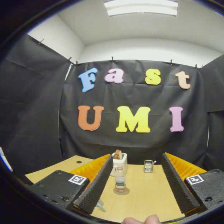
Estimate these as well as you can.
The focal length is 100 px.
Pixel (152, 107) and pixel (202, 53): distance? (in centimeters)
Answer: roughly 171.1 centimeters
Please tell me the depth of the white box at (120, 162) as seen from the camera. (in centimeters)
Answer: roughly 62.4 centimeters
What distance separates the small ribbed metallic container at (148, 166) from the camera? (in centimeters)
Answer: roughly 66.8 centimeters
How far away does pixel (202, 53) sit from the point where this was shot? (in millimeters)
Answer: roughly 1002 millimeters
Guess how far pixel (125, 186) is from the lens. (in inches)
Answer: roughly 16.9 inches
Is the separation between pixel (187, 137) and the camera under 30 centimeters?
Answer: no
